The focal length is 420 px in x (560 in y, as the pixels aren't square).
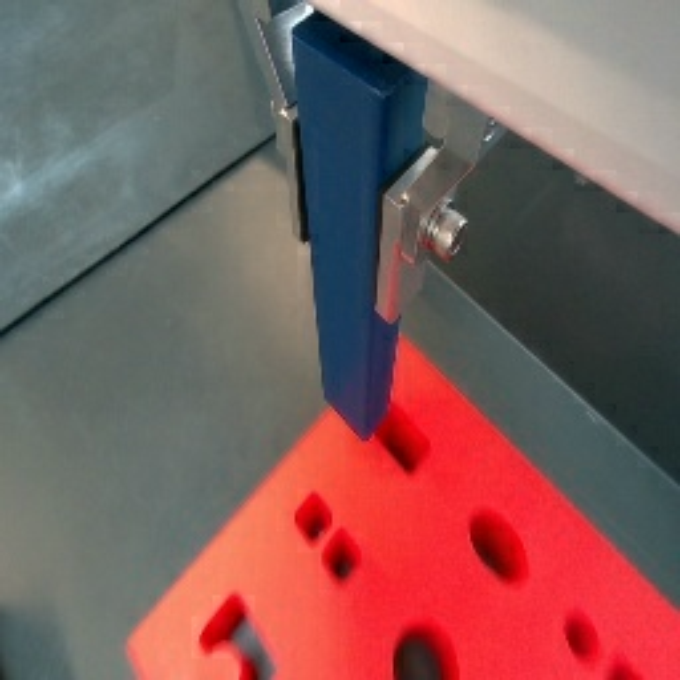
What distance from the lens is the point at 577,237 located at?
0.942ft

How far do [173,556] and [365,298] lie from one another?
23.3 cm

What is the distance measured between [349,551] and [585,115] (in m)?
0.241

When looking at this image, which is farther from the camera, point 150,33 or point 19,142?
point 150,33

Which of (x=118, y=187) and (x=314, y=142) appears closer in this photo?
(x=314, y=142)

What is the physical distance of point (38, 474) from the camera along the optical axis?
1.061 ft

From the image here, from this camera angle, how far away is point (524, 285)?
340mm

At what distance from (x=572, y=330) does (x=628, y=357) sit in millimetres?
40

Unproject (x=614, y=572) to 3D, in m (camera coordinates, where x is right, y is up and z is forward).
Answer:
(0.164, -0.102, 0.239)

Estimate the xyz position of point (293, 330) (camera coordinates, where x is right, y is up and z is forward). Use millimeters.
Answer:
(-35, 6, 379)

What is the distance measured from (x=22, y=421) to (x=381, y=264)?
355mm

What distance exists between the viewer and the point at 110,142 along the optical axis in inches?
16.52

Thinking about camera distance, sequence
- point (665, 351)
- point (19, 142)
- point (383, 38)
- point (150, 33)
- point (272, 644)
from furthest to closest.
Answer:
1. point (150, 33)
2. point (19, 142)
3. point (665, 351)
4. point (272, 644)
5. point (383, 38)

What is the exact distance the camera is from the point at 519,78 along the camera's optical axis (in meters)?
0.069

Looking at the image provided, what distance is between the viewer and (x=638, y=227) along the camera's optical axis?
0.831ft

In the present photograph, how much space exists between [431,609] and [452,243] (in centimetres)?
18.4

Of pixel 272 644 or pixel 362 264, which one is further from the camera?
pixel 272 644

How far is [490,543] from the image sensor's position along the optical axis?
272 mm

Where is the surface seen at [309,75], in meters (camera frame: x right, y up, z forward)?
(-0.006, 0.052, 0.109)

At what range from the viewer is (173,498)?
31.3cm

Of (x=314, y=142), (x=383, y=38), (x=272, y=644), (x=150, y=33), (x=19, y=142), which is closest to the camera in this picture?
(x=383, y=38)

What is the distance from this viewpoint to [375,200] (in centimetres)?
11.7

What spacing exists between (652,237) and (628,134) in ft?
0.792
